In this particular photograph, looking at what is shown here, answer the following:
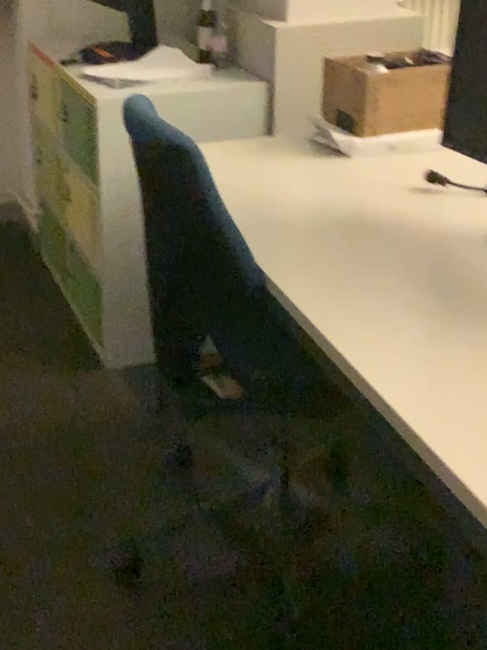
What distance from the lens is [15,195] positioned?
4019mm

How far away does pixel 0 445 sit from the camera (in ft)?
8.52

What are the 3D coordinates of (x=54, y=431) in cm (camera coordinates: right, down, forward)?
(-49, 27, 267)

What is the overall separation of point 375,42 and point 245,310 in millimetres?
1292

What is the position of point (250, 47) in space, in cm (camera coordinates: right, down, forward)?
(2, -82, 296)

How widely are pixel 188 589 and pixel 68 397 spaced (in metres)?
0.84

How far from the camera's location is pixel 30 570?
218 cm

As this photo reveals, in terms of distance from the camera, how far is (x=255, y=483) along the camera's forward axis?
7.78 ft

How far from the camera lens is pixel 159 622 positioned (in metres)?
2.06

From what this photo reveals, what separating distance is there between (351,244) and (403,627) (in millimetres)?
753

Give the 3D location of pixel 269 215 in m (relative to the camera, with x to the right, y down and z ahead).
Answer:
(0.05, -0.22, 2.03)

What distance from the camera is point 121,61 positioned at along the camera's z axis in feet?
9.78

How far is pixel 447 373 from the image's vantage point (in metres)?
1.48

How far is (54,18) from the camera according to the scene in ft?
11.6

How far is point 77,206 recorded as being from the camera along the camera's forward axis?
3.03 metres
